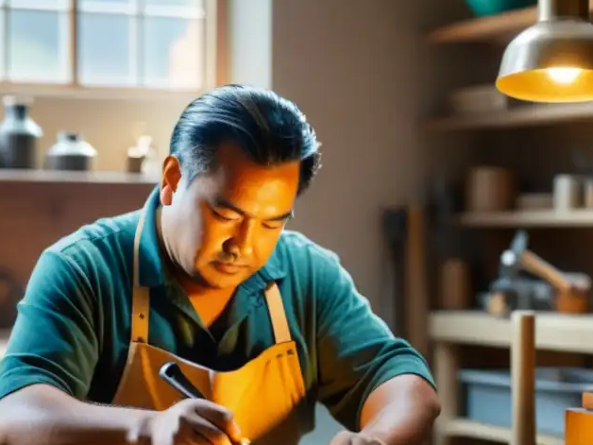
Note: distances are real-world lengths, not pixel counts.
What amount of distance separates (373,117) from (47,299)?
10.7 feet

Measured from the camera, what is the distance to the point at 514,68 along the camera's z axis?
2644 mm

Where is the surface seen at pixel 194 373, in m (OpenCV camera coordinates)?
(-0.22, 0.32, 2.87)

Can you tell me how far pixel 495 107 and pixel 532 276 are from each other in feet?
2.29

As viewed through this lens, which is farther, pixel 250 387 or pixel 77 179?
pixel 77 179

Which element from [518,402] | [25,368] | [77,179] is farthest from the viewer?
[77,179]

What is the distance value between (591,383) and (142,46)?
2365 millimetres

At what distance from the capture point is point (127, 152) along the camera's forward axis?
5.71m

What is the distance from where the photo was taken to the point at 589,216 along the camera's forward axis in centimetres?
511

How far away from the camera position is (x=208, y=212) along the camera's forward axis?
276 centimetres

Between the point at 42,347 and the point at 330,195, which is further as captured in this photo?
the point at 330,195

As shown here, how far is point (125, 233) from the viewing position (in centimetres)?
295

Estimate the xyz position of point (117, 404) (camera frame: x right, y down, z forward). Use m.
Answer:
(-0.37, 0.38, 2.85)

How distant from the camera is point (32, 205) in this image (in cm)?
569

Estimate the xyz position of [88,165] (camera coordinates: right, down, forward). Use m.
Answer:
(-0.83, -0.23, 5.51)

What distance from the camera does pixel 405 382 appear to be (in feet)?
9.60

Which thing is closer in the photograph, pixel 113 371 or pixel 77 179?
pixel 113 371

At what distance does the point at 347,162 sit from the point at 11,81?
1434 mm

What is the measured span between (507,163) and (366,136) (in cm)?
72

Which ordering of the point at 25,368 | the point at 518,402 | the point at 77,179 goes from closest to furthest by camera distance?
the point at 25,368 → the point at 518,402 → the point at 77,179

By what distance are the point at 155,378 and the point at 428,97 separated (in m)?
3.33

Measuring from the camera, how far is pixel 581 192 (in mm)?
5335

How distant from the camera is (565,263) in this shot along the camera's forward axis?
5846mm
